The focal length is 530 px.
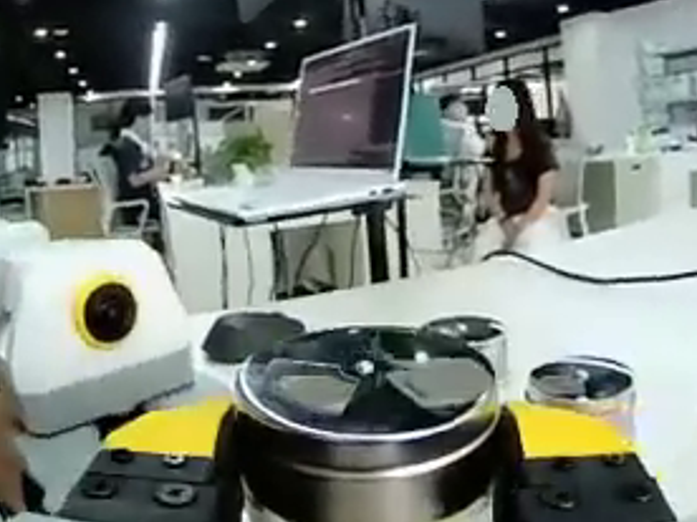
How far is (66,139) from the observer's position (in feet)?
17.773

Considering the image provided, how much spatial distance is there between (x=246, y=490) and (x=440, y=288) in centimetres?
58.7

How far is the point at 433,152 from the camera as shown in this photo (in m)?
1.949

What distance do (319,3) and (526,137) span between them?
340.1cm

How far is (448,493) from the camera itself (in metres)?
0.091

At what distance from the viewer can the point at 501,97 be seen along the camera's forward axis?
2324 mm

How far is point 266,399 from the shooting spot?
3.84 inches

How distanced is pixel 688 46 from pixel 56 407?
19.237ft

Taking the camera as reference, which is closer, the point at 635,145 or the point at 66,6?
the point at 635,145

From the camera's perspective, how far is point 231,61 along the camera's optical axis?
17.849 feet

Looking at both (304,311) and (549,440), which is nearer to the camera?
(549,440)

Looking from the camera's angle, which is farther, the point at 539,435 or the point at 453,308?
the point at 453,308

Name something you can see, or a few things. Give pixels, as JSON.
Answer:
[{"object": "black cable", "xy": [678, 278]}]

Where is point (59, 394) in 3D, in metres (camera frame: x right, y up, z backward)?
(-0.095, -0.048, -0.156)

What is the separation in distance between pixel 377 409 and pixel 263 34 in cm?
571.2

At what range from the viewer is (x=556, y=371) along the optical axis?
20.1 cm

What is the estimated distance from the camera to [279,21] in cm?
501.5

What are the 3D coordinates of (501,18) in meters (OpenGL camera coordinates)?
(1.682, 2.615, -5.259)
